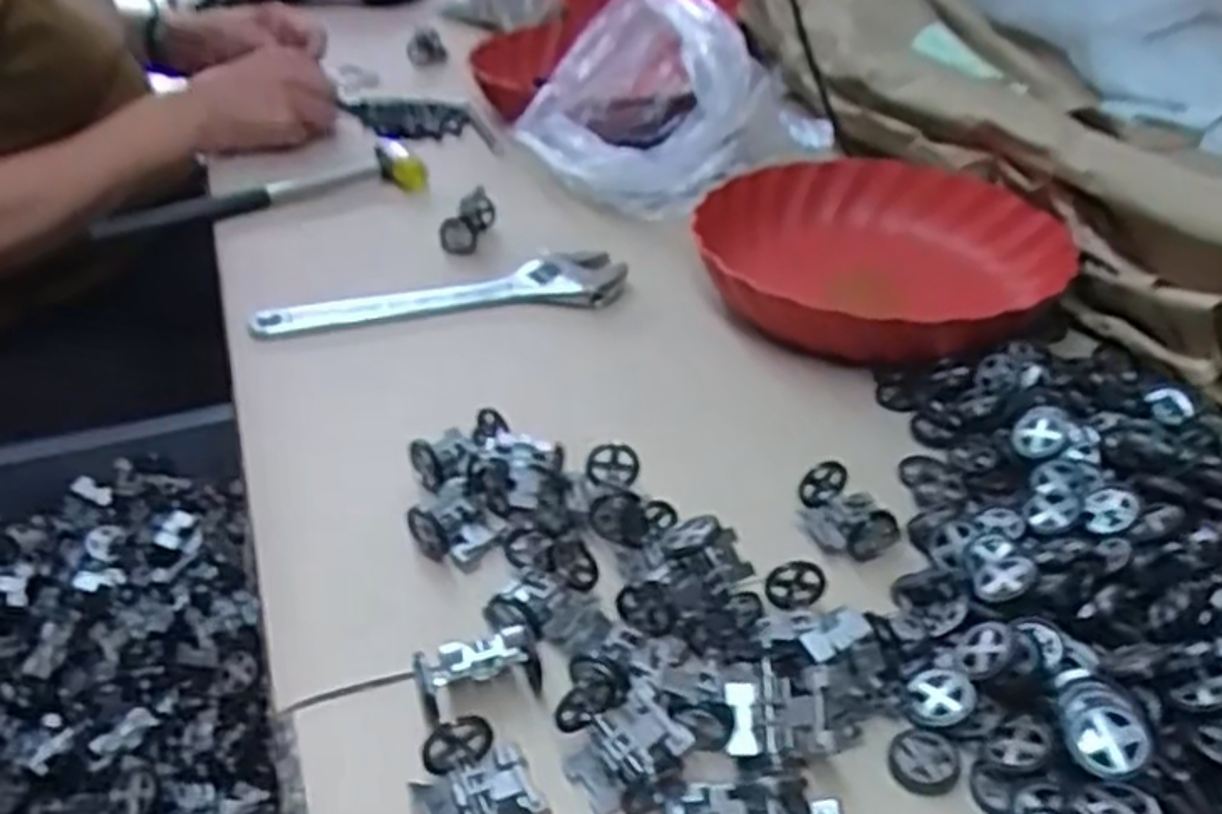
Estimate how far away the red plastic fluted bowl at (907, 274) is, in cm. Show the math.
Endpoints: (701, 260), (1077, 260)
Physical size ~ 25.8 cm
Apparent size = 1077 - 701 = 376 px
Focal length ~ 1010 px
Distance = focal length * physical size / apparent size = 1010 * 25.8 / 376 = 69.3 cm
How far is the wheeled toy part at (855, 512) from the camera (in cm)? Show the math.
Endpoints: (802, 477), (881, 555)
Physical size ~ 5.5 cm
Apparent size = sqrt((881 - 802)**2 + (555 - 477)**2) = 111 px
Distance = focal length * physical size / apparent size = 1010 * 5.5 / 111 = 50.0 cm
